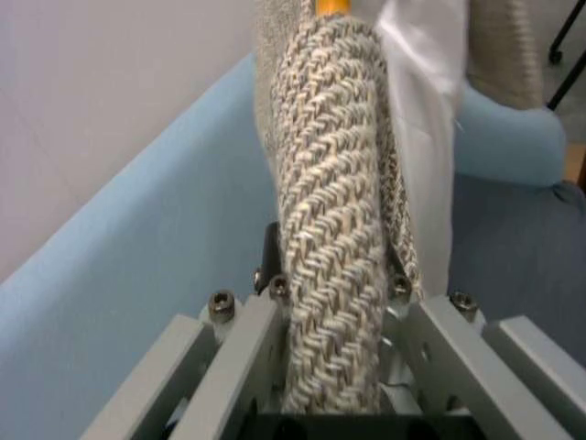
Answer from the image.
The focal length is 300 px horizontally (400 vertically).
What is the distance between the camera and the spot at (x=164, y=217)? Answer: Roughly 22.2in from the viewpoint.
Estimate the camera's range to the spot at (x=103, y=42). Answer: About 22.7in.
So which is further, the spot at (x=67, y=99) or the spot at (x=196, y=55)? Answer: the spot at (x=196, y=55)
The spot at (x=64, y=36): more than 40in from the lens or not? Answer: No
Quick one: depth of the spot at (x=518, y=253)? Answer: Close to 22.5in.
